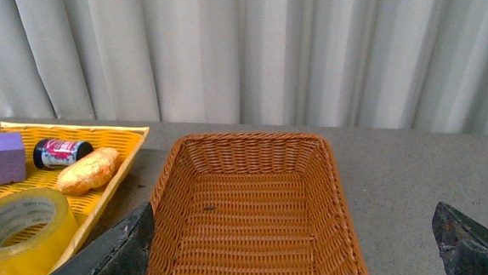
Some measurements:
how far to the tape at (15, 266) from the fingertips From the end effector fingertips to the tape at (15, 266) it is 40.1 cm.
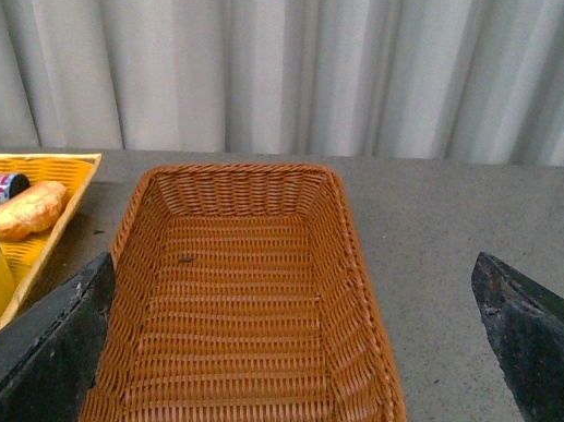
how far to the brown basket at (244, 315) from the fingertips From the end effector fingertips to the brown basket at (244, 315) it is 33.4 cm.
